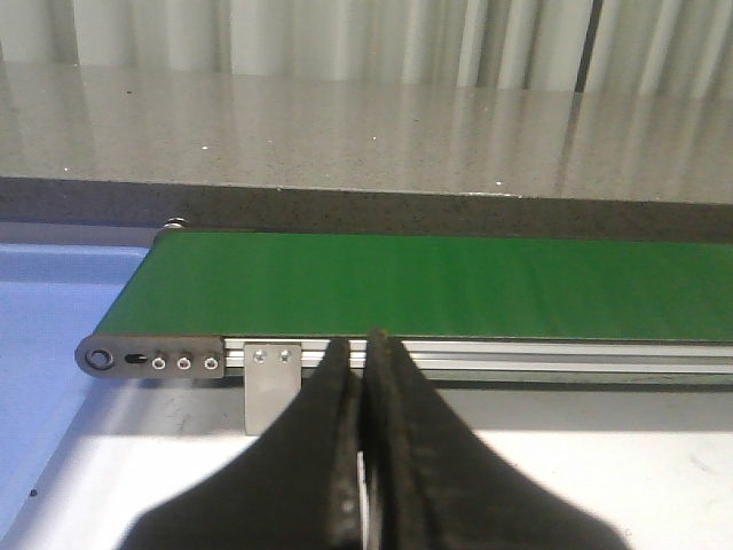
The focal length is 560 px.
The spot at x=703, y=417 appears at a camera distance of 39.0 cm.
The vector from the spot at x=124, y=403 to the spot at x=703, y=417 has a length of 39.1 cm.
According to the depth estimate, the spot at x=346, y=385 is 10.2 cm from the camera.
